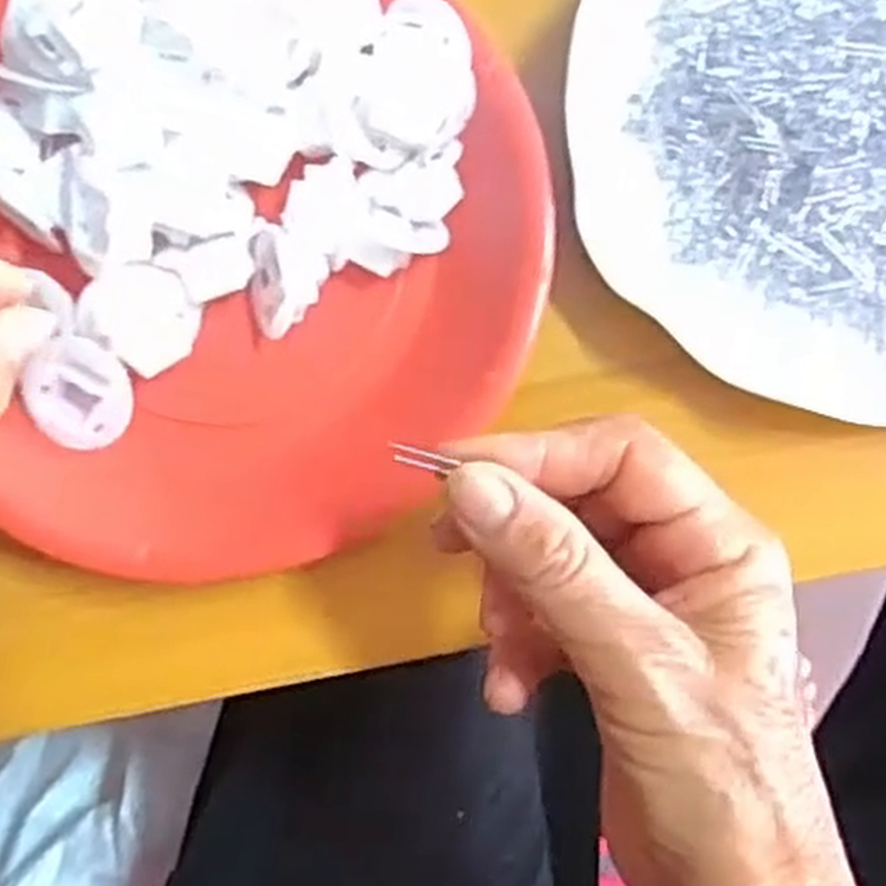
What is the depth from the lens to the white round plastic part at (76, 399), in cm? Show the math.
Edge pixels: (72, 332), (73, 450)
Physical size across the line of sight: about 3.4 cm
Apparent size = sqrt((73 - 72)^2 + (450 - 332)^2) = 118 px
Focal length: about 1090 px
Depth = focal length * physical size / apparent size = 1090 * 3.4 / 118 = 31.4 cm
